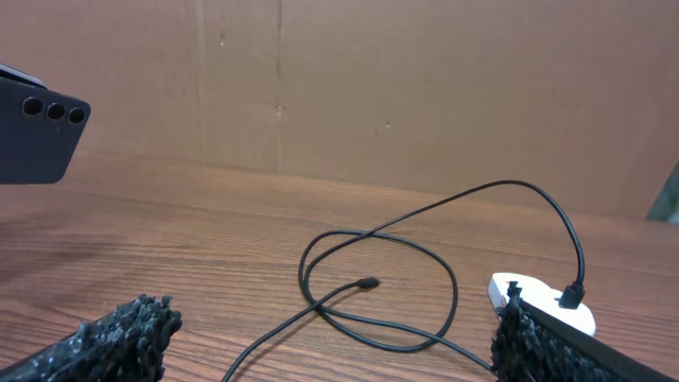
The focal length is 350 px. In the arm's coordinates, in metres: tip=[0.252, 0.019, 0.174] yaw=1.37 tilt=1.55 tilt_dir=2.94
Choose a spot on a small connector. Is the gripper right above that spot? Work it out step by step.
Small connector: at (574, 292)
Where the gripper would land: below the image
Error right in the image ≈ 0.207 m
Error up in the image ≈ 0.149 m
Image right, in the arm's axes = (cos(yaw), sin(yaw)) = (cos(1.37), sin(1.37)) = (0.199, 0.980)
Image up, in the arm's axes = (-sin(yaw), cos(yaw)) = (-0.980, 0.199)
Move = error right × image right + error up × image up = 0.207 × (0.199, 0.980) + 0.149 × (-0.980, 0.199) = (-0.105, 0.233) m
Target = tip + move = (0.252, 0.019) + (-0.105, 0.233) = (0.147, 0.252) m
Length of the move = √((-0.105)² + 0.233²) = 0.256 m
Lined up (within 0.02 m)? 0.256 ≥ 0.02, so no
